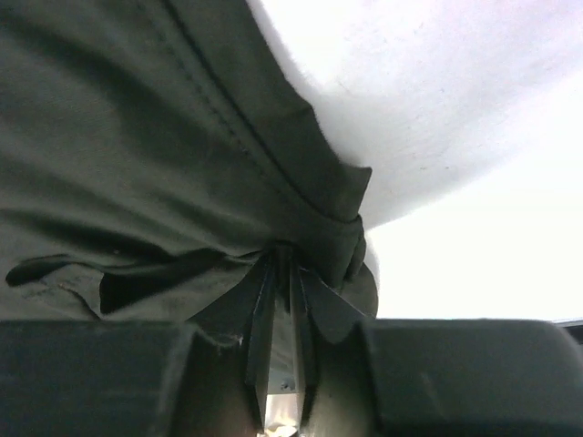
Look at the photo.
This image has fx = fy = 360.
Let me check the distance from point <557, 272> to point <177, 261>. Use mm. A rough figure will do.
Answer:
156
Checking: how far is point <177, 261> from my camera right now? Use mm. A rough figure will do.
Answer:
145
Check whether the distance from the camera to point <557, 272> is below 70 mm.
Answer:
no
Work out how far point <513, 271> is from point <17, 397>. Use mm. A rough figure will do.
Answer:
166
